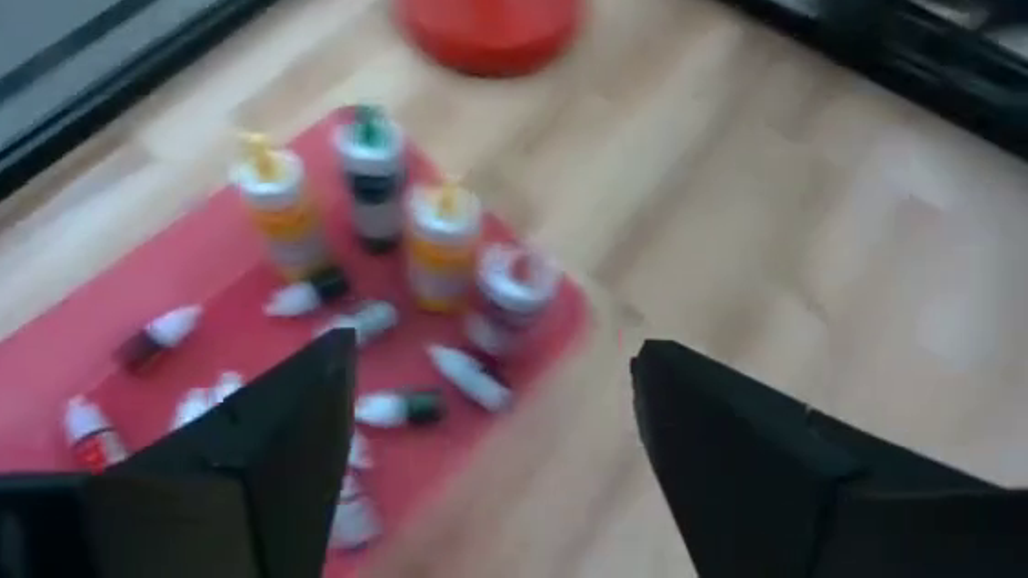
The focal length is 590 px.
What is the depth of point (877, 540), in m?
0.056
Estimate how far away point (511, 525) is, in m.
0.303
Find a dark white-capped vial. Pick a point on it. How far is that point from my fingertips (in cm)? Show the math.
Where the fingertips would meet: pixel (502, 358), depth ~ 11.0 cm
Dark white-capped vial: pixel (372, 145), depth ~ 28.6 cm
Ahead = object depth - fingertip depth = 28.6 - 11.0 = 17.6 cm
Right of the fingertips ~ -4.6 cm
Down from the fingertips ~ -7.2 cm
Distance = sqrt(ahead**2 + right**2 + down**2) = sqrt(17.6**2 + (-4.6)**2 + (-7.2)**2) = 19.6 cm
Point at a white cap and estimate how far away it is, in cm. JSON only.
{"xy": [169, 330], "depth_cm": 32.5}
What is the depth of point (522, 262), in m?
0.258
